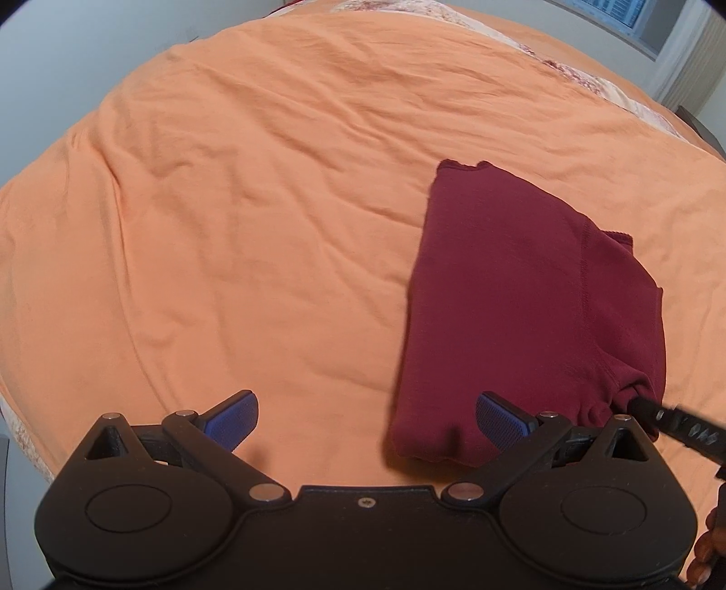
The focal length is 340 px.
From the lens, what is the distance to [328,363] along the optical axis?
0.257 m

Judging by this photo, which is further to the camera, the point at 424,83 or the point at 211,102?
the point at 424,83

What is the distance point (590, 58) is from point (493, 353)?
1.430 metres

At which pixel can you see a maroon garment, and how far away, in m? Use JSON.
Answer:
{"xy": [508, 295], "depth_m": 0.262}

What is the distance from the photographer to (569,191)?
1.160 feet

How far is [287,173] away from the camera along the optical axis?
0.329 metres

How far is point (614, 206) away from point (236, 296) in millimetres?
463

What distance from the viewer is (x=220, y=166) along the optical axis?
0.316m

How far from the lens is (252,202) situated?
0.307 metres

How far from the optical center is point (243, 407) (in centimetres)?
12.7

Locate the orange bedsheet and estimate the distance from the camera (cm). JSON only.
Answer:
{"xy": [249, 204], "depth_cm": 30.6}

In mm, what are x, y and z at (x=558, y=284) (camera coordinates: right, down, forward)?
(168, -26, 271)

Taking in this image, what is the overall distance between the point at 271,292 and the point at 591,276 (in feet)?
0.967

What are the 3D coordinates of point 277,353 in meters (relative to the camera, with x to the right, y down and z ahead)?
(-0.071, 0.031, 0.256)

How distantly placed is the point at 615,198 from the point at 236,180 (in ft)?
1.566

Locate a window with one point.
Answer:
(635, 18)

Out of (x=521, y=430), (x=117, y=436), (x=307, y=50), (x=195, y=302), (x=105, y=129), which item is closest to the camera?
(x=117, y=436)

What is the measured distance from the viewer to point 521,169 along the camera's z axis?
0.357 m

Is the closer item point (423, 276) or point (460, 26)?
point (423, 276)

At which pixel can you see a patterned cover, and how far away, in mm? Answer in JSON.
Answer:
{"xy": [589, 76], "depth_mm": 532}

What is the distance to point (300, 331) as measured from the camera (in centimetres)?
26.4
